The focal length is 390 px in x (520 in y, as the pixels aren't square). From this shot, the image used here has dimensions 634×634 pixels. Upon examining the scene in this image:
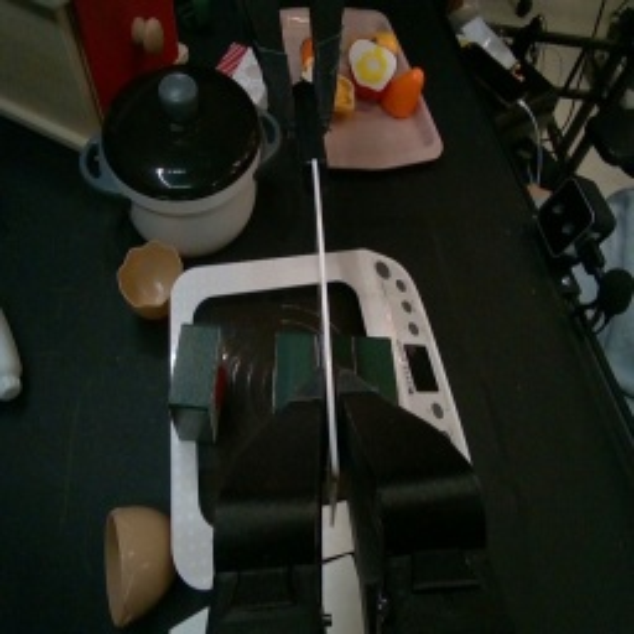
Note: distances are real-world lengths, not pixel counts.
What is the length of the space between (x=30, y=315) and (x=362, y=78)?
1.142 ft

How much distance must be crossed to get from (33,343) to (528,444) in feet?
1.172

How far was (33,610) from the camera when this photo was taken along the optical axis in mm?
208

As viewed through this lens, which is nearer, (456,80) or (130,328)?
(130,328)

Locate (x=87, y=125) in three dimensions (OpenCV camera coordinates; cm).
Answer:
(-20.8, -13.2, 34.7)

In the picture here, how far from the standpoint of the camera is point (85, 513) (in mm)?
230

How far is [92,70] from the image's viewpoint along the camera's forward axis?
1.051 feet

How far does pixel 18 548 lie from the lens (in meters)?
0.219

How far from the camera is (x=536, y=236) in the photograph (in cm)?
37.0

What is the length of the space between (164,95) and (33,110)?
177 mm

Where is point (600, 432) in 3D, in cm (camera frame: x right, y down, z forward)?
(21.2, 6.3, 28.8)

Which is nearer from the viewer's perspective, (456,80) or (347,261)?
(347,261)

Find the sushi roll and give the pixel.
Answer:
[278, 372]

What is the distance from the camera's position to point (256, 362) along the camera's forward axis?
0.825 ft

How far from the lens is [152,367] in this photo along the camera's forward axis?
27.2 cm

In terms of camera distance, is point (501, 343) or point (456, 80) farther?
point (456, 80)

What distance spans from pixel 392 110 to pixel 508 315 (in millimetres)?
210

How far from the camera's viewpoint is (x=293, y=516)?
0.071 metres
